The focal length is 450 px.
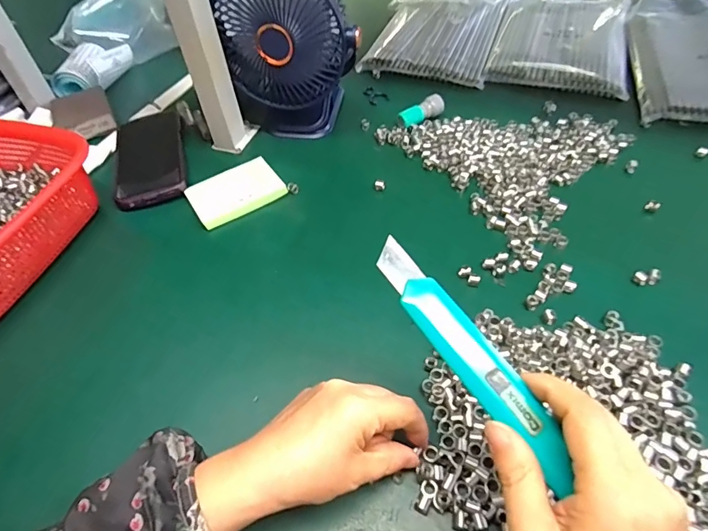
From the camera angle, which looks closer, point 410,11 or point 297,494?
point 297,494

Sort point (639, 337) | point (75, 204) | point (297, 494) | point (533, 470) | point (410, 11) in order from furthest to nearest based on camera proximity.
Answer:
point (410, 11)
point (75, 204)
point (639, 337)
point (297, 494)
point (533, 470)

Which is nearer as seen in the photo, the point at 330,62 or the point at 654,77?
the point at 330,62

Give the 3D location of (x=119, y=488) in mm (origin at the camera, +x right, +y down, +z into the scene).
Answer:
(-130, 124, 248)

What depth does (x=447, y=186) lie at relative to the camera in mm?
493

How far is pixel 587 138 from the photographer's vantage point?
52.8cm

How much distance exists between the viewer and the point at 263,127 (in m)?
0.582

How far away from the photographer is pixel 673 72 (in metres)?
0.605

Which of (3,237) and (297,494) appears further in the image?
(3,237)

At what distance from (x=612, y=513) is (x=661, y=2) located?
86.6 centimetres

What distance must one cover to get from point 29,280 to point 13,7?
1436 millimetres

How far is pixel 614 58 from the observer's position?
62.7 centimetres

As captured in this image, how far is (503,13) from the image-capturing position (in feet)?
2.423

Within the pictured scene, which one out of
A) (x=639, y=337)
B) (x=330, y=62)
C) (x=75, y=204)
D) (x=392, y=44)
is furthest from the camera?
(x=392, y=44)

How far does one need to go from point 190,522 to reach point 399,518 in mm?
127

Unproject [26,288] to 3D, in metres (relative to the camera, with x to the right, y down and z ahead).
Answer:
(-0.304, 0.021, 0.415)

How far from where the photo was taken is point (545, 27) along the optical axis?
701 millimetres

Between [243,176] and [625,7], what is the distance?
71.0cm

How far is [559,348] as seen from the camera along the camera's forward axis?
13.28 inches

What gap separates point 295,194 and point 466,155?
201 mm

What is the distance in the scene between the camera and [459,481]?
28.9 cm

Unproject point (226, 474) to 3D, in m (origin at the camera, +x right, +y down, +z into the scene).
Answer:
(-0.071, 0.117, 0.249)

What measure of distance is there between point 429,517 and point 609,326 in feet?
0.690
